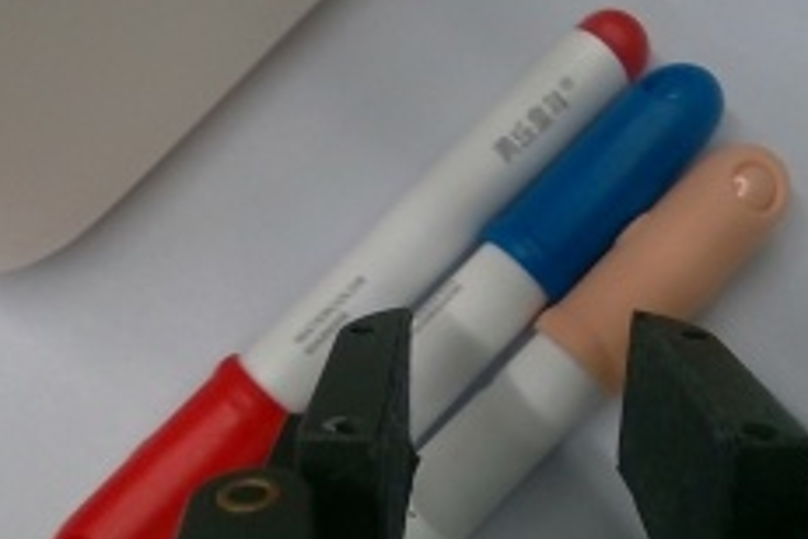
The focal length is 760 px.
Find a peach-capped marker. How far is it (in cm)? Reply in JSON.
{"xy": [683, 246], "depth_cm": 11.6}
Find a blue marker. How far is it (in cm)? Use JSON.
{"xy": [610, 173], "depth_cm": 12.2}
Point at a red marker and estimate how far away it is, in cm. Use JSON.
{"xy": [215, 439], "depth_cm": 12.0}
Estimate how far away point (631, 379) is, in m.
0.110
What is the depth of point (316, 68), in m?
0.150
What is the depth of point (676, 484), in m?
0.081
